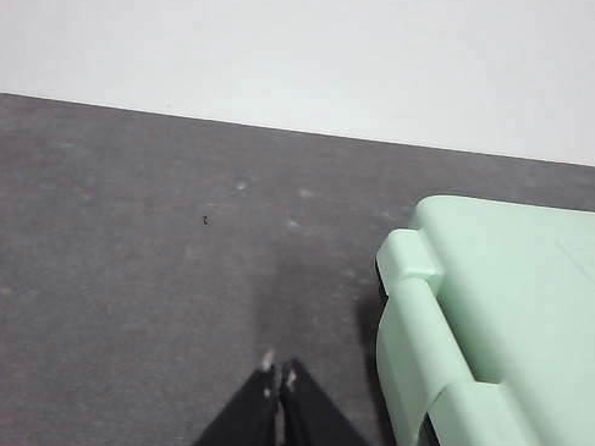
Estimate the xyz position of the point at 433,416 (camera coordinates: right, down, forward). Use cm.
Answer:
(5.3, 7.6, 21.7)

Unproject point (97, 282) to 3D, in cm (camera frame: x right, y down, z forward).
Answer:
(-13.2, 3.9, 36.1)

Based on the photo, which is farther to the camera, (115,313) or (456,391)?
(115,313)

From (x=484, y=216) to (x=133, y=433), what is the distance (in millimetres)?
228

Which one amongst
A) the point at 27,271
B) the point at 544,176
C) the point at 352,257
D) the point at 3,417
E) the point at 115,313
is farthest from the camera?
the point at 544,176

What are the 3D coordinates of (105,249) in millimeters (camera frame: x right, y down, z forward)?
(-139, 19, 398)

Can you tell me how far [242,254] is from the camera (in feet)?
1.38

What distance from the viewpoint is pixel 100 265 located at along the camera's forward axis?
379 millimetres

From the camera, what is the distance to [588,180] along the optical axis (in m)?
0.72

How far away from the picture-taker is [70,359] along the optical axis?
29.5 centimetres

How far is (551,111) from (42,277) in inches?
25.39

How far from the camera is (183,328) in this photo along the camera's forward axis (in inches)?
13.17

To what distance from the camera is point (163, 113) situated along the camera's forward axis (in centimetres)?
69.8

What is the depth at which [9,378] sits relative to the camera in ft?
0.91

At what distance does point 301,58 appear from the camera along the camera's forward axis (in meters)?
0.68

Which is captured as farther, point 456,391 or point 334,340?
point 334,340

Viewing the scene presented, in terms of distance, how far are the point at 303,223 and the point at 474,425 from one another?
1.005ft

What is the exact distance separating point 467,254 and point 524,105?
0.51 metres

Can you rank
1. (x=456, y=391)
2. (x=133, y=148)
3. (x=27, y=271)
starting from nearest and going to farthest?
(x=456, y=391) < (x=27, y=271) < (x=133, y=148)

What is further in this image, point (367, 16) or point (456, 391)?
point (367, 16)

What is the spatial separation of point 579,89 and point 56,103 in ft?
2.13

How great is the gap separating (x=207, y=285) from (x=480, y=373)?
8.04 inches

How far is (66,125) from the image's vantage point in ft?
1.99
